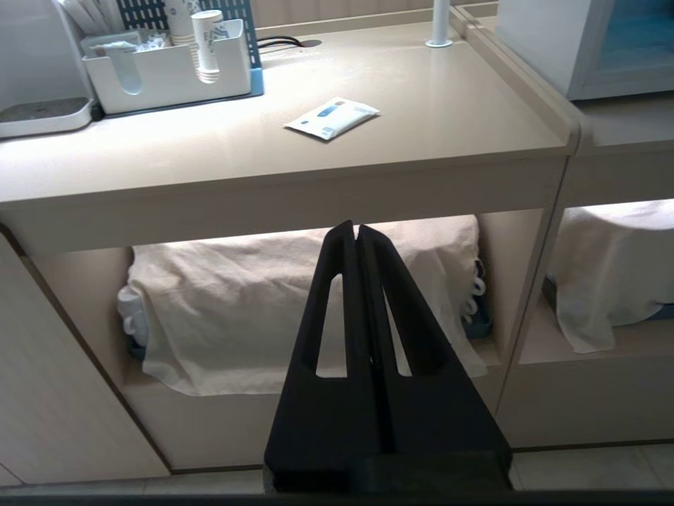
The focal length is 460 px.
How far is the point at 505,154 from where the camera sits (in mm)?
623

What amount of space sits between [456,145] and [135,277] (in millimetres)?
688

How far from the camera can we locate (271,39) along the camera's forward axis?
108.5cm

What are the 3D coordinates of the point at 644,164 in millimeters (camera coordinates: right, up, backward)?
(420, 121, -643)

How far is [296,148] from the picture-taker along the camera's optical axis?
0.672 m

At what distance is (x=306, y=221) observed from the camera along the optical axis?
674mm

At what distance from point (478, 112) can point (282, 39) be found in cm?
58.3

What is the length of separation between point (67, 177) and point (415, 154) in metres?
0.516

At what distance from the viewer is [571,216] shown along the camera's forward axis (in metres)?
0.929

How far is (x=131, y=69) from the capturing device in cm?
79.2

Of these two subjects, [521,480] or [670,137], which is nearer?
[670,137]

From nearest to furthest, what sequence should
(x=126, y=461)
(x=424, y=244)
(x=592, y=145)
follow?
(x=592, y=145) < (x=424, y=244) < (x=126, y=461)

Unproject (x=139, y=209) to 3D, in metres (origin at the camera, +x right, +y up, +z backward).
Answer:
(-0.287, 0.062, -0.648)

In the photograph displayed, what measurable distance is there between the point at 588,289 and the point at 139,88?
95.9cm

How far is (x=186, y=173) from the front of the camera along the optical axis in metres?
0.644

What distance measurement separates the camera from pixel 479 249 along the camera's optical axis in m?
0.994

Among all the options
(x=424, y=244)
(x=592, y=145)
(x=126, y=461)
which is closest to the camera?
(x=592, y=145)

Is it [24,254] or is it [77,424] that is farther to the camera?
[77,424]

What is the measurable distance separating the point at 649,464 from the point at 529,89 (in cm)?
102.2

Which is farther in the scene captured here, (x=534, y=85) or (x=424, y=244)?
(x=424, y=244)

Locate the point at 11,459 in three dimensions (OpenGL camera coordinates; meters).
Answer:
(-0.821, -0.519, -1.098)

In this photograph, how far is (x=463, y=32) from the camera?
1026mm

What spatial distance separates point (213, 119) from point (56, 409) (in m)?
0.720
